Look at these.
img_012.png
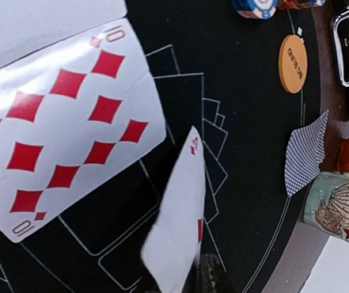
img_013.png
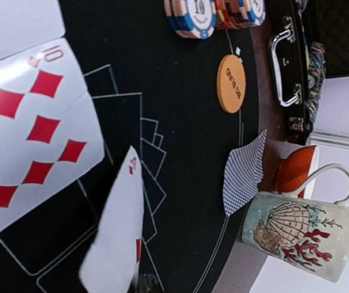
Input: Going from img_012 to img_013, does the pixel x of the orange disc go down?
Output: Yes
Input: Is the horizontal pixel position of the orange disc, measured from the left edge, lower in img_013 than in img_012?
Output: Yes
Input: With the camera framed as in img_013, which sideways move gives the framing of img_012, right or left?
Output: Left
